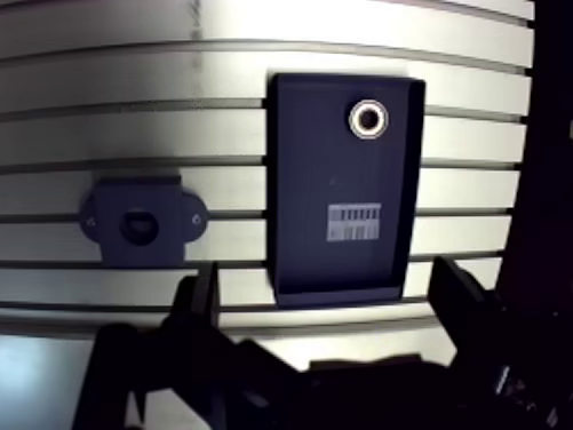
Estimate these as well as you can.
In the actual world, the dark rectangular tray @ (x=339, y=172) is how far from the small metal bearing @ (x=369, y=119)? No need to be exact.
Answer:
I get 2 inches.
Could you work out the distance between point (x=188, y=144) and the dark housing @ (x=142, y=223)? No need to be exact.
Answer:
I get 3 inches.
Need depth of the dark rectangular tray @ (x=339, y=172) from the camera. No need to be exact.
Answer:
15 inches from the camera.
Estimate how far from the lens the small metal bearing @ (x=369, y=119) is. No need to be exact.
Answer:
The camera is 15 inches from the small metal bearing @ (x=369, y=119).
I need to know: is point (x=188, y=144) over 20 inches from the camera?
Answer:
no
